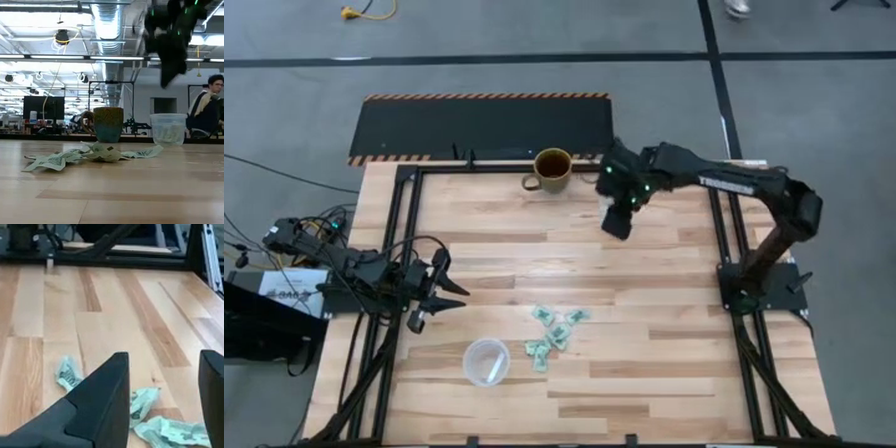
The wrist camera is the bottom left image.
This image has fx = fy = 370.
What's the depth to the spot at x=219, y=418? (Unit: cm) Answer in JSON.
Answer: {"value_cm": 8.8}
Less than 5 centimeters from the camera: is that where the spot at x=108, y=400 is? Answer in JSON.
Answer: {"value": false}
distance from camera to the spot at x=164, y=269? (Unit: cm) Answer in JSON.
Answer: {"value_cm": 79.9}
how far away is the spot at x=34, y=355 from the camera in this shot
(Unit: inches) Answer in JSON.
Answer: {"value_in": 17.5}
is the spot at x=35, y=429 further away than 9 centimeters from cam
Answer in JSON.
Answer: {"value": false}
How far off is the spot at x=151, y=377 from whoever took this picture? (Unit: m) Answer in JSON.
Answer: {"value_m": 0.430}
